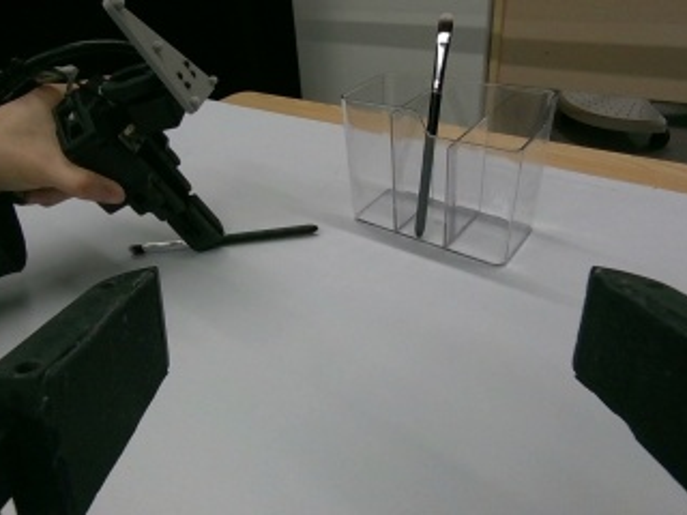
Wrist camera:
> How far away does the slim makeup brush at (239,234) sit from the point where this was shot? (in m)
0.369 m
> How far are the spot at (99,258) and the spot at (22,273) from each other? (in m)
0.061 m
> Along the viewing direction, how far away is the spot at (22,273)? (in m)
0.365 m
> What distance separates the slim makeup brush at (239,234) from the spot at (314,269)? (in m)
0.075 m
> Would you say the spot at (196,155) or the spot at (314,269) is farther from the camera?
the spot at (196,155)
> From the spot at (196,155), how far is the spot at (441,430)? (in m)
0.416 m
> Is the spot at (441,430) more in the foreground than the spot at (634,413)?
no
